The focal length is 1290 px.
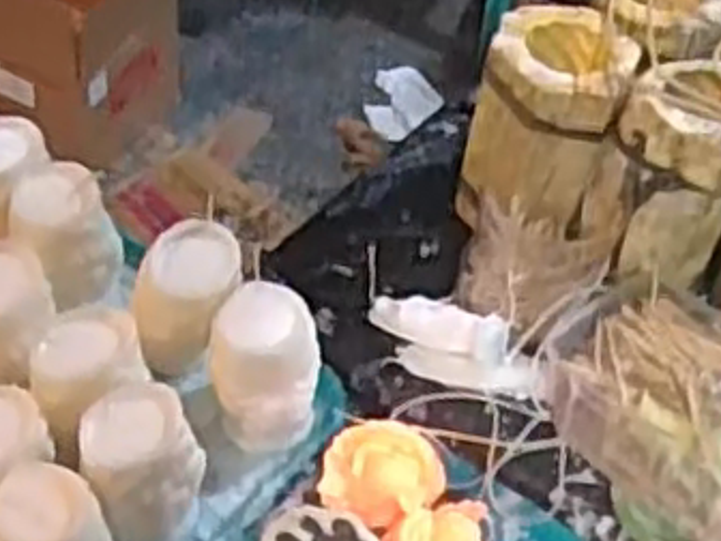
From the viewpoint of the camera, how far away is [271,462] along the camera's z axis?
0.820m

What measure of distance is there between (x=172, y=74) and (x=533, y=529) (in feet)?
4.516

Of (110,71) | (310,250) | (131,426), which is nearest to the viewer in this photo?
(131,426)

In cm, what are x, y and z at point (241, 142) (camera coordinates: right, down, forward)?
(-19.2, -20.3, 207.3)

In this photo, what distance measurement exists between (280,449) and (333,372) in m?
0.065

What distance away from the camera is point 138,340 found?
793mm

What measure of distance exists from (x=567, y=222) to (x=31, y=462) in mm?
391

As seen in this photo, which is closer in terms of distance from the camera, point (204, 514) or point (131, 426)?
point (131, 426)

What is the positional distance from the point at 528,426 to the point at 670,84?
0.755 ft

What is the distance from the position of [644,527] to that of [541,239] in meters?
0.197

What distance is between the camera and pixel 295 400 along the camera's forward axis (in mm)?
803

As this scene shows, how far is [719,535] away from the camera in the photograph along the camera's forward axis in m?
0.742

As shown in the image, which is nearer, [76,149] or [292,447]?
[292,447]

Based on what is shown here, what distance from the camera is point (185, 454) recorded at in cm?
74.9

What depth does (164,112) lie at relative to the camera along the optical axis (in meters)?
2.041

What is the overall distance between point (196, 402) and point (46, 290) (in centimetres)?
12.3

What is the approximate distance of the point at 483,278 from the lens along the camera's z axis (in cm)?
82.4

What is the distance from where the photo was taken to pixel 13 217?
2.786 ft

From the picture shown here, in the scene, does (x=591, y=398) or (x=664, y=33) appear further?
(x=664, y=33)

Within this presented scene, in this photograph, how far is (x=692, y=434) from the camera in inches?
28.54

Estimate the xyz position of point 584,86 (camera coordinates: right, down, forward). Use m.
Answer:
(0.139, -0.114, 0.829)

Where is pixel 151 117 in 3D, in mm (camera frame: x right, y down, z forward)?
(-330, -240, 2026)

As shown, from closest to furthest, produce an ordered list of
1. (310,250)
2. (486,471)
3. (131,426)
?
(131,426)
(486,471)
(310,250)
